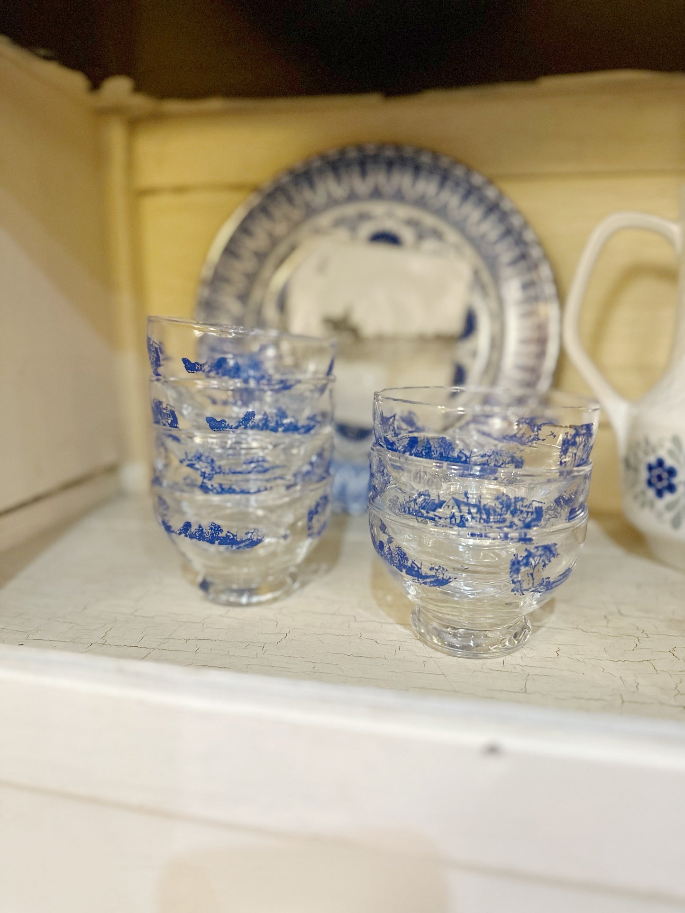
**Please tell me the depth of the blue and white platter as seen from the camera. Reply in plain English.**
The distance from the camera to the blue and white platter comes out to 452 millimeters.

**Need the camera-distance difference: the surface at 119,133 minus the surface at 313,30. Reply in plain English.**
With the surface at 313,30 set to zero depth, the surface at 119,133 sits at 96 millimeters.

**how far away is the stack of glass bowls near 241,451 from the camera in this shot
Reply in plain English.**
From where the picture was taken, the stack of glass bowls near 241,451 is about 354 millimeters away.

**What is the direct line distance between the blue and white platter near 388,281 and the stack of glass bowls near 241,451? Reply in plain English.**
The blue and white platter near 388,281 and the stack of glass bowls near 241,451 are 166 millimeters apart.

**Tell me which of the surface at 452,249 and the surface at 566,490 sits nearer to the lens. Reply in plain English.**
Looking at the surface at 452,249 and the surface at 566,490, what sits nearer the lens is the surface at 566,490.

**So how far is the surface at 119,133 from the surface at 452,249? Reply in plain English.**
The straight-line distance between the surface at 119,133 and the surface at 452,249 is 232 millimeters.

